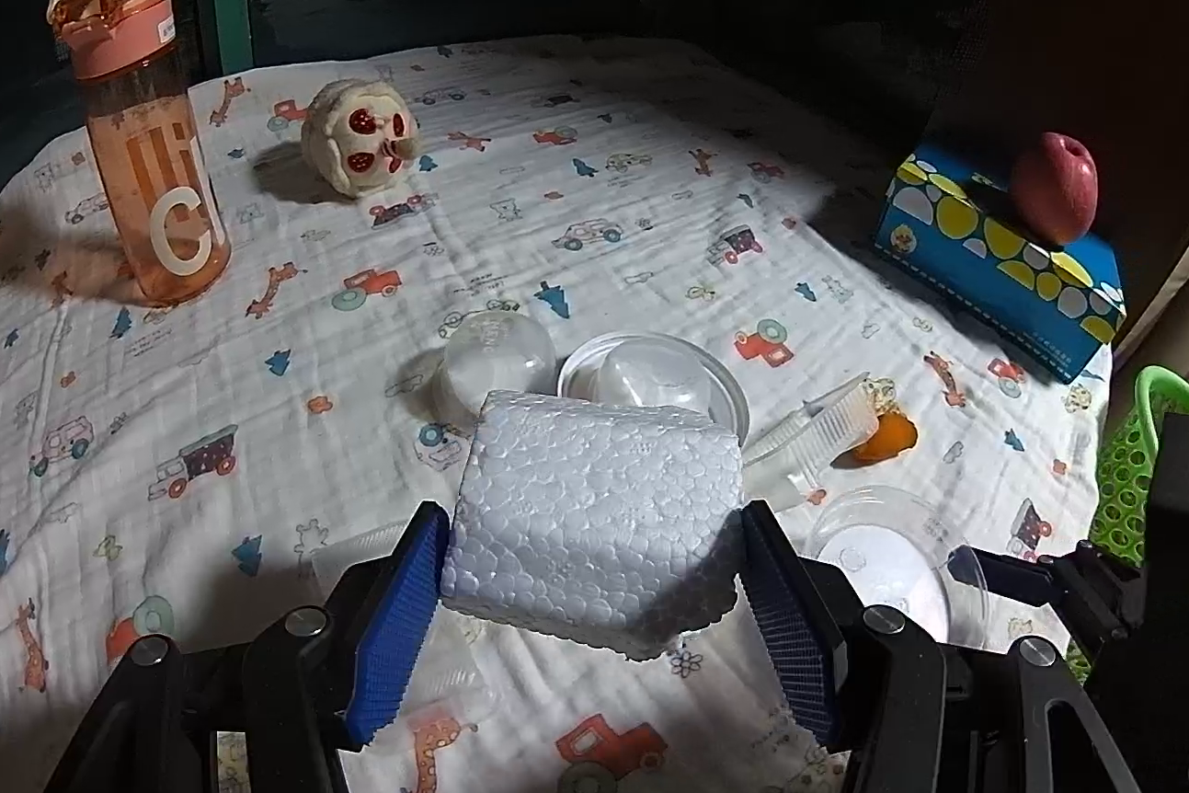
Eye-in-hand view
camera-to-red apple distance:
29.0 centimeters.
true distance the small plush toy at pixel (358, 139) to the red apple at pixel (1052, 180):
49.7 centimeters.
camera depth of the small plush toy at pixel (358, 139):
34.4 centimeters.
the white foam block_width:
5.8 centimeters.
nearer of the white foam block and the blue tissue box:
The white foam block.
